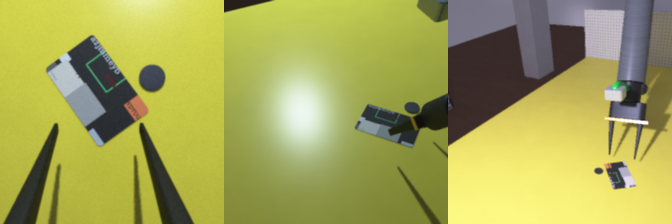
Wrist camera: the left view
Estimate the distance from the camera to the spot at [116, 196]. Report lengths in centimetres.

18.6 centimeters

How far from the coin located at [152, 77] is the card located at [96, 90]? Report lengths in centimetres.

5.0 centimeters

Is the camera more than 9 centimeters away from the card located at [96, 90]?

yes

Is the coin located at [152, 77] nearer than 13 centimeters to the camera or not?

no

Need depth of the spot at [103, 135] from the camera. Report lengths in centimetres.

18.8 centimeters

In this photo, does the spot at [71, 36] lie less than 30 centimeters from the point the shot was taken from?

yes

